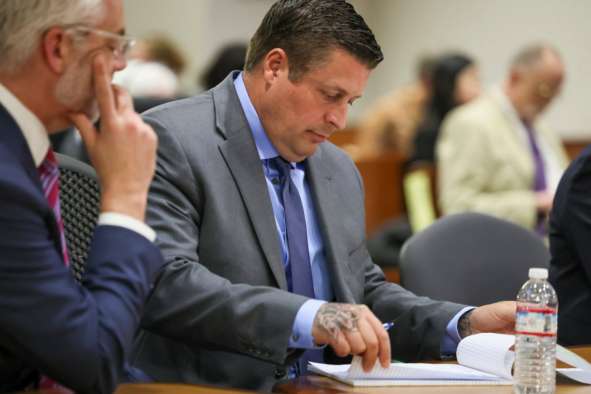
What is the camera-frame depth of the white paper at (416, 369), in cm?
453.5
